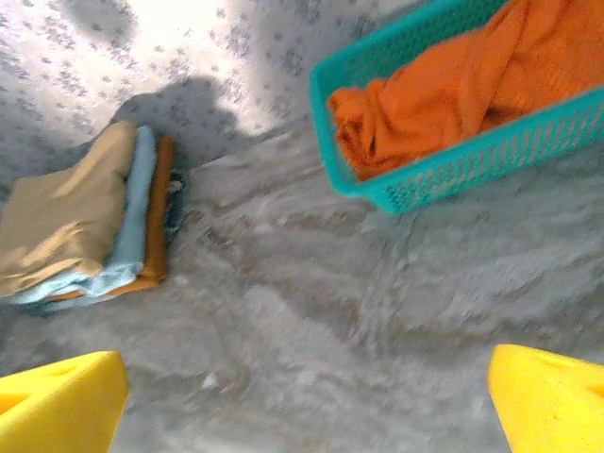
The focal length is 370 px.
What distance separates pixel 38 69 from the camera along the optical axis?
586 mm

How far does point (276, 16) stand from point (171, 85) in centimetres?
21.2

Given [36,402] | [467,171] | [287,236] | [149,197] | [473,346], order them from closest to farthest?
1. [36,402]
2. [473,346]
3. [467,171]
4. [287,236]
5. [149,197]

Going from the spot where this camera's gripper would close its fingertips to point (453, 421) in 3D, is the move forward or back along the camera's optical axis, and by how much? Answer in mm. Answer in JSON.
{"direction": "forward", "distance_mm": 225}

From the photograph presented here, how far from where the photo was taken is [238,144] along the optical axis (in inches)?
27.86

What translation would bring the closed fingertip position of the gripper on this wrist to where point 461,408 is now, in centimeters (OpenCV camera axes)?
(13.8, 12.4, 22.8)

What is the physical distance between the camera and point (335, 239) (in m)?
0.480

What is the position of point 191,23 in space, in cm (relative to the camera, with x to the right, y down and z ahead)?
(-16.1, -29.3, 52.4)

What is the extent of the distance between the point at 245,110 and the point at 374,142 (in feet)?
0.958

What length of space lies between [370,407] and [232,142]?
525mm

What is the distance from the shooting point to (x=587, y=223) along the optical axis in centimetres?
35.3

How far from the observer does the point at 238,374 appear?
1.442 feet

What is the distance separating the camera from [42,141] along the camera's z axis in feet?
2.319

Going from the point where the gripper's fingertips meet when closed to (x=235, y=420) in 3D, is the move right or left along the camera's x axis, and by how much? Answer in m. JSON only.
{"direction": "left", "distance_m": 0.077}

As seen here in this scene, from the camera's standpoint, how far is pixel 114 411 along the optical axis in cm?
9.0

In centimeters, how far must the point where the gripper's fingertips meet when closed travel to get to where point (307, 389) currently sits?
32.9

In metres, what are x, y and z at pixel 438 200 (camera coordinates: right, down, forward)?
(0.162, -0.032, 0.440)

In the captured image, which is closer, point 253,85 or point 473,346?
point 473,346

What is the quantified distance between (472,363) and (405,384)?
0.212 ft

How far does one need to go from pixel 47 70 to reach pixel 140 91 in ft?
0.467

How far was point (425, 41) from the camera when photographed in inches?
19.17

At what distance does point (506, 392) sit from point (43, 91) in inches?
30.31

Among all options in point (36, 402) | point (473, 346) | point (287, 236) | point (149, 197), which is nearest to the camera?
point (36, 402)

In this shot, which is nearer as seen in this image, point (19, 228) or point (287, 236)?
point (287, 236)

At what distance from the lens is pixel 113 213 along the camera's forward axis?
527 millimetres

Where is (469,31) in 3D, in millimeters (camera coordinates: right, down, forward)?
(217, -255, 475)
